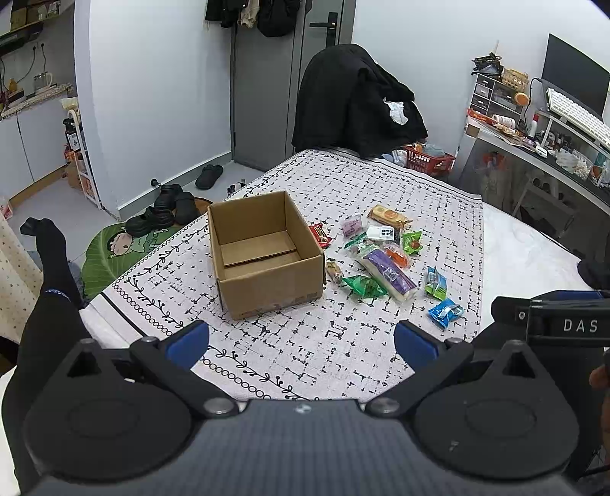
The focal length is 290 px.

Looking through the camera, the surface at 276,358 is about 37.9 cm away.
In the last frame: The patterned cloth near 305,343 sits 39.9 cm from the camera.
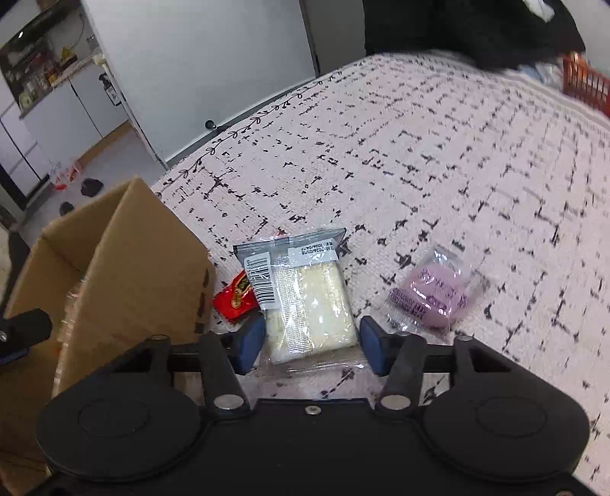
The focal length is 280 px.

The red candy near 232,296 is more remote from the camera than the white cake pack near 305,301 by 4.7 cm.
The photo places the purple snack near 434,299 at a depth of 13.5 cm.
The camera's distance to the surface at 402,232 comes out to 19.1 cm.
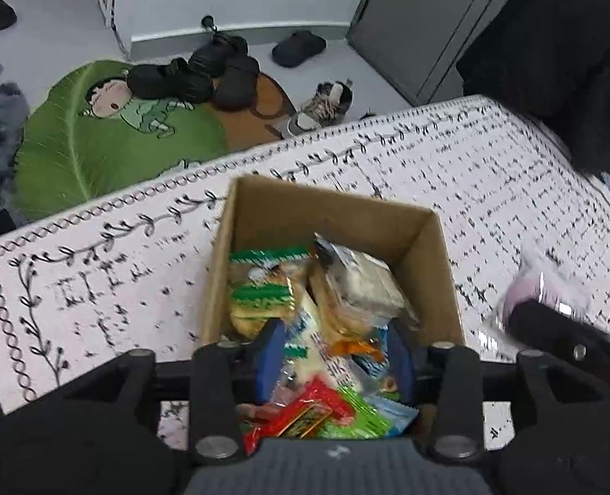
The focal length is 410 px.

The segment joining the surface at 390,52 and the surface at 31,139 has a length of 127.7 cm.
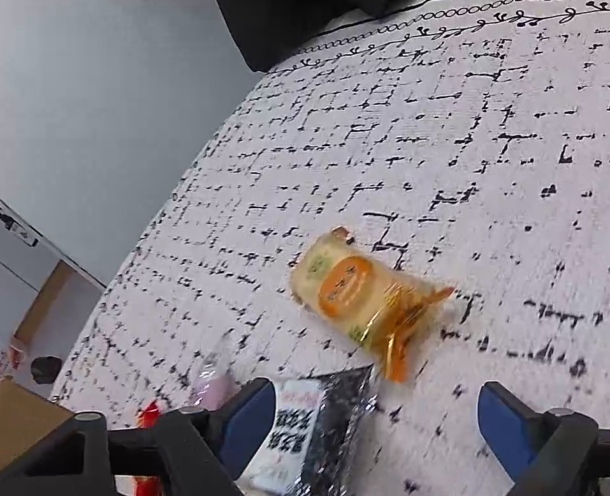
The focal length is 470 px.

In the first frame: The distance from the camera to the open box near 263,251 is 53.7 cm.
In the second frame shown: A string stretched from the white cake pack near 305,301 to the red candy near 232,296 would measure 6.9 cm.
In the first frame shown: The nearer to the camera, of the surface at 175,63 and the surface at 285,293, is the surface at 285,293.
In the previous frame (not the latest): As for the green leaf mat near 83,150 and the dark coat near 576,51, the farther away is the green leaf mat.
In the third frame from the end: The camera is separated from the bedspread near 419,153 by 23.3 cm.
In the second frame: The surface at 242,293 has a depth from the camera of 18.2 cm.
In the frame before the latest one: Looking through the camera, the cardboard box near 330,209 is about 29.1 cm away.
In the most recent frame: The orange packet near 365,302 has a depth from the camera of 19.5 cm.
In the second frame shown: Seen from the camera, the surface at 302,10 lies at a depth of 103.3 cm.
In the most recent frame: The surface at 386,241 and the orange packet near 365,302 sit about 6.3 cm from each other.
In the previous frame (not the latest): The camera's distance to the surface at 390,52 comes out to 142.2 cm.
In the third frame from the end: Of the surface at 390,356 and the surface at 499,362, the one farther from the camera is the surface at 390,356.
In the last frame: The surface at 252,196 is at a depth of 38.2 cm.
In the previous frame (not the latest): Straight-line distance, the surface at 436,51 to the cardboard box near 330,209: 124.0 cm.
